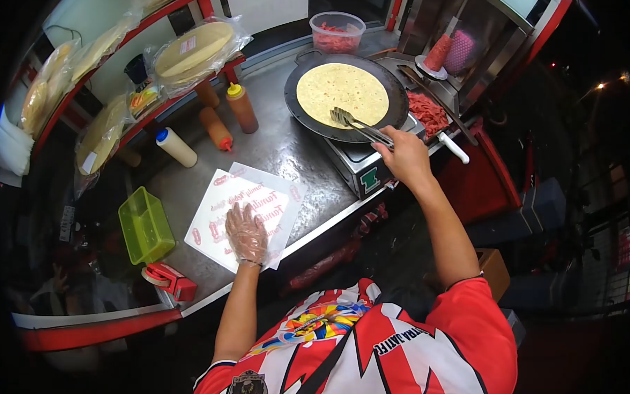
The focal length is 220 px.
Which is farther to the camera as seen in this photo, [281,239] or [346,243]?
[346,243]

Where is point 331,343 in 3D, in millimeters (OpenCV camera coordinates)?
(25, 231, 282)

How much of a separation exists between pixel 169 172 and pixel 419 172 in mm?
774

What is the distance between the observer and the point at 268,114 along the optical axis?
70.8cm

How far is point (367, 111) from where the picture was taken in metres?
0.51

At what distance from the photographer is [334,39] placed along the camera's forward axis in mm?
656

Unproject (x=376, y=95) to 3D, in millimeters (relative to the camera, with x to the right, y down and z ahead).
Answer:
(169, -283, 534)

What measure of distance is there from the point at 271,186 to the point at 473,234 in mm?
1209

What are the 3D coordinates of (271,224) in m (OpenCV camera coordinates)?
(-0.121, 0.076, 0.584)

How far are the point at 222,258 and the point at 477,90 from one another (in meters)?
1.04

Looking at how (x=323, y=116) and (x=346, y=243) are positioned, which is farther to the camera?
(x=346, y=243)

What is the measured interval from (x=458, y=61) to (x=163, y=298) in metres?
1.33

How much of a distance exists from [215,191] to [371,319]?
548 millimetres

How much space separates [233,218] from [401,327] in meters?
0.48

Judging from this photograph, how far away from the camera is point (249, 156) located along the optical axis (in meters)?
0.65

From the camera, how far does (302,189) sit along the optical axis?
0.61 metres

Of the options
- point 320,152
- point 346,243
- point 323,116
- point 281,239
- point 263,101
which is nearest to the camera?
point 323,116

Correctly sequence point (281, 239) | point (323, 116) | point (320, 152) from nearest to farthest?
point (323, 116)
point (281, 239)
point (320, 152)

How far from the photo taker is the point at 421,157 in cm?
35.5

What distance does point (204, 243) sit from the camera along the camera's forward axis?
1.856ft

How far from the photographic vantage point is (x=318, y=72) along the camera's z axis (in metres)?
0.54

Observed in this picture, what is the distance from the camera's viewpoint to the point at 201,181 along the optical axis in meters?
0.64
